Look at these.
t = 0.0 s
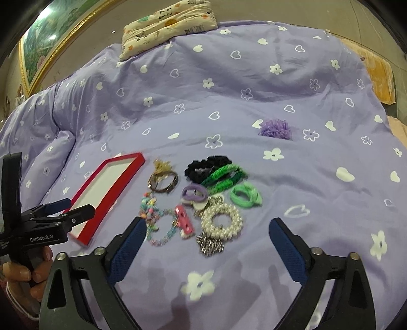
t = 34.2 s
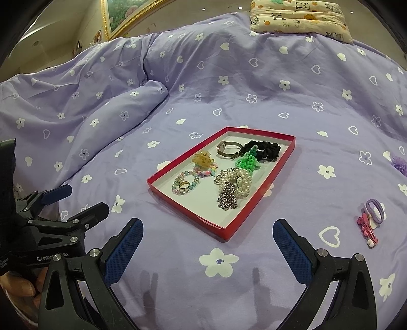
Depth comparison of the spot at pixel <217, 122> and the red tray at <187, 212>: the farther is the spot at pixel <217, 122>.
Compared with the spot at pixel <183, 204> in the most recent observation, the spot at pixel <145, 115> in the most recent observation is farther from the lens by 408 mm.
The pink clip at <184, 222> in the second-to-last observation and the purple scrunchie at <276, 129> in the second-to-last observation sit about 267 mm from each other.
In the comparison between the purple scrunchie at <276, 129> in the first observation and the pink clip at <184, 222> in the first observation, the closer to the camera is the pink clip.
